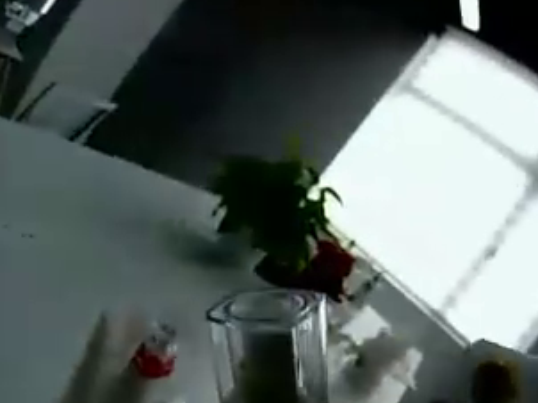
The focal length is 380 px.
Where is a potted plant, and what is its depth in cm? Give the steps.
Pixel: (273, 200)
Edge pixels: (217, 230), (328, 226)
Size in the image = √((328 - 217)² + (230 - 226)²) = 111 px
Real size ≈ 31.0 cm
Depth = focal length × real size / size in the image = 380 × 31.0 / 111 = 106.1 cm
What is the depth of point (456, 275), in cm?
205.0
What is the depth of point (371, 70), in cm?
232.8
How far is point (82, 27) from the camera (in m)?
2.02
